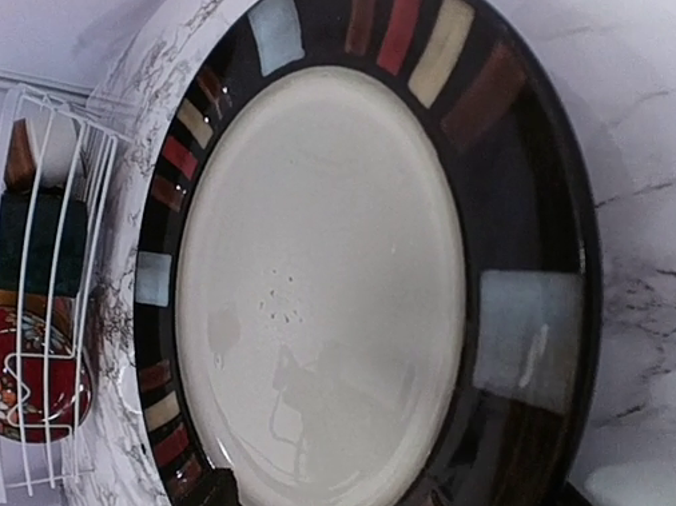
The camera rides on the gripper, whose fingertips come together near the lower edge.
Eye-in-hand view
How far does the camera sit from the plate located at (369,282) in millimetres?
Answer:
123
How far forward is the rack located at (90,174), measured from the fingertips along where the gripper points in millimetres?
Answer:
285
Is the rack leftward or rightward of the gripper?
Answer:
left
